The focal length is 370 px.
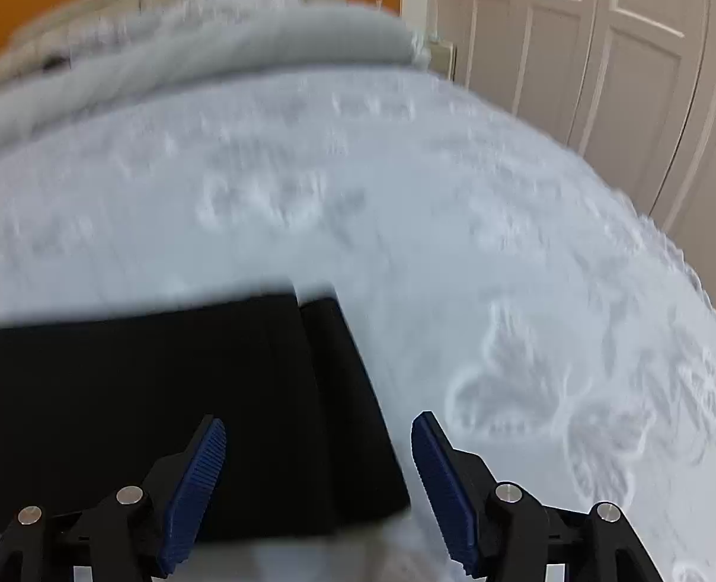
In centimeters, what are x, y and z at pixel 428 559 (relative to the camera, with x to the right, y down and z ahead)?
(3.1, 10.4, 11.4)

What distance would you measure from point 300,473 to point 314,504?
14 millimetres

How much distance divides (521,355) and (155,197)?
12.66 inches

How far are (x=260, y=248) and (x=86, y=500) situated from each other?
0.185 m

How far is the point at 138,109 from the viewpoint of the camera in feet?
1.862

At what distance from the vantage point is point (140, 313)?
0.193 metres

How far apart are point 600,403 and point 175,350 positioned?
0.756ft

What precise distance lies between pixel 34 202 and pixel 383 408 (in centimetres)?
47.9

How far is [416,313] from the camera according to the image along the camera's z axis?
0.205 metres

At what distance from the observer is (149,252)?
237 millimetres

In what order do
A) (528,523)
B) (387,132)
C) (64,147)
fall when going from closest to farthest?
(528,523), (387,132), (64,147)

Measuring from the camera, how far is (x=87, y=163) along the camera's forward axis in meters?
0.388

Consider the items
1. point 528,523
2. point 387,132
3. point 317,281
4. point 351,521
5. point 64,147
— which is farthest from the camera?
point 64,147

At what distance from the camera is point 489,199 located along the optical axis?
0.303 metres

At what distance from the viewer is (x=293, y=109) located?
0.471 metres

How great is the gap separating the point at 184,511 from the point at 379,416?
97 millimetres

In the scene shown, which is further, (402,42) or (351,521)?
(402,42)

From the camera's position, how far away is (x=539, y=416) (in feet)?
0.532

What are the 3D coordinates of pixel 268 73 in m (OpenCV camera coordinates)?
(-0.182, -0.487, 0.692)

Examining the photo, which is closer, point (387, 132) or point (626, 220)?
point (626, 220)

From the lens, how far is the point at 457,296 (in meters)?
0.216

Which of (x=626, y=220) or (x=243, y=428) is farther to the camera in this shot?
(x=626, y=220)

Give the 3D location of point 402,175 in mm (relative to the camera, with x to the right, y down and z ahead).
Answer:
(42, -106, 323)
